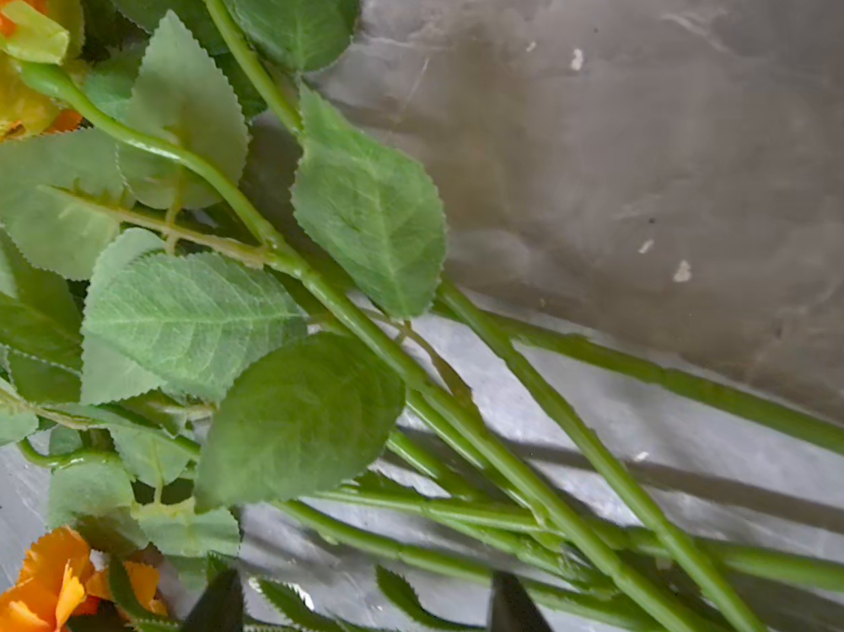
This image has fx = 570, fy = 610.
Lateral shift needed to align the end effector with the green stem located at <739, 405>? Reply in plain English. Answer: About 8.2 cm right.
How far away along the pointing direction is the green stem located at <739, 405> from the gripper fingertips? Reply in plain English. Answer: About 3.7 cm.
